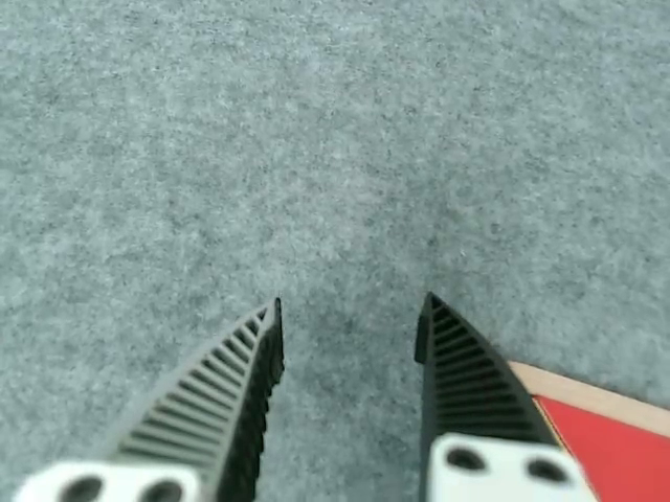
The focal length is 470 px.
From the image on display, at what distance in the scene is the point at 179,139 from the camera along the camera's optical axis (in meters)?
0.183

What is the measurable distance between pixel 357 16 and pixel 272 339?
0.157 meters

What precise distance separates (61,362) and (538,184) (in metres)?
0.187

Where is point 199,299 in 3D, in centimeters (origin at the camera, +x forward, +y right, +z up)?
(16.5, -4.3, -1.8)

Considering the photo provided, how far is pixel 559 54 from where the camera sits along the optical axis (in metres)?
0.215

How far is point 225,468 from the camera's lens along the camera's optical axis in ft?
0.258

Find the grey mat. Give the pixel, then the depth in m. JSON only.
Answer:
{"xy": [313, 124], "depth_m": 0.192}

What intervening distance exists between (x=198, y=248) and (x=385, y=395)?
0.084 m

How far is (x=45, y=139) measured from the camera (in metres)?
0.177

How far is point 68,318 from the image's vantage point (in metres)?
0.158

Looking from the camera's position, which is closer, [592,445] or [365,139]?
[592,445]

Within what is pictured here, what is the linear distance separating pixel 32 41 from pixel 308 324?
15.4cm

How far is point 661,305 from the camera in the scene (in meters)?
0.182

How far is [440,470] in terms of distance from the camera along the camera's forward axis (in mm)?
72

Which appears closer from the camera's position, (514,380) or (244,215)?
(514,380)

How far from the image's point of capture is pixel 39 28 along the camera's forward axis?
18.8cm

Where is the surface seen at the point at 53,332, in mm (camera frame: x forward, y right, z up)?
(156, -88, -28)

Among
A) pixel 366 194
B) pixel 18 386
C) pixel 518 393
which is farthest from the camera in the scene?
pixel 366 194
